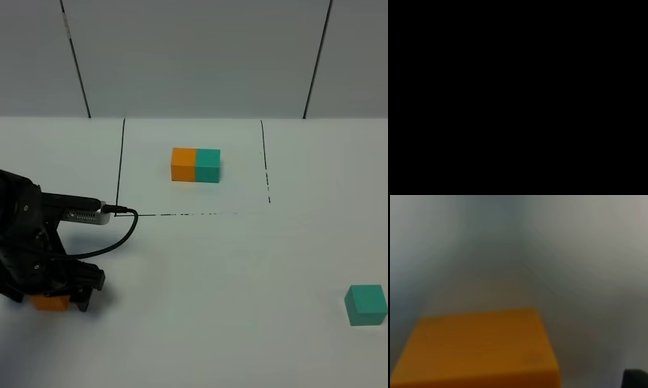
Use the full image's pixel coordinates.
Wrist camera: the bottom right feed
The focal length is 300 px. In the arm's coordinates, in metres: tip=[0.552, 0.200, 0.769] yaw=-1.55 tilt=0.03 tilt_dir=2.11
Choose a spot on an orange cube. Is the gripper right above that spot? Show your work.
Orange cube: at (477, 375)
Going straight down, the gripper lands at: (500, 384)
Error right in the picture ≈ -0.008 m
Error up in the picture ≈ 0.017 m
Picture right, in the arm's axes = (cos(yaw), sin(yaw)) = (cos(-1.55), sin(-1.55)) = (0.021, -1.000)
Picture up, in the arm's axes = (-sin(yaw), cos(yaw)) = (1.000, 0.021)
Move = error right × picture right + error up × picture up = -0.008 × (0.021, -1.000) + 0.017 × (1.000, 0.021) = (0.017, 0.008) m
Goal = tip + move = (0.552, 0.200) + (0.017, 0.008) = (0.569, 0.208) m
Length of the move = √(0.017² + 0.008²) = 0.019 m
Lined up (within 0.02 m)? 0.019 < 0.02, so yes
